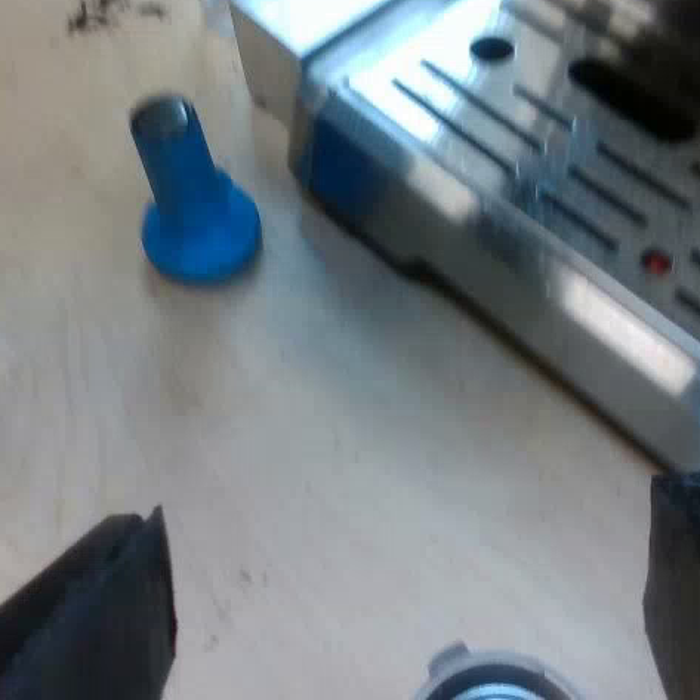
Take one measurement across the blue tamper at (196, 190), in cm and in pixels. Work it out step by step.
Real size ≈ 7.5 cm
Edges: (187, 100), (206, 282)
Apparent size = √((206 - 187)² + (282 - 100)²) = 183 px
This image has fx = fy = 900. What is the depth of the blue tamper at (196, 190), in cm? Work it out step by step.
Distance from the camera = focal length × real size / apparent size = 900 × 7.5 / 183 = 36.9 cm
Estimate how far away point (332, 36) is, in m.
0.381
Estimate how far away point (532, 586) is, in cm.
31.5
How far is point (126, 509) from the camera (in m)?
0.335
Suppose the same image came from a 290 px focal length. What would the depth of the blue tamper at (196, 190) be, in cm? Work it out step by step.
Distance from the camera = focal length × real size / apparent size = 290 × 7.5 / 183 = 11.9 cm
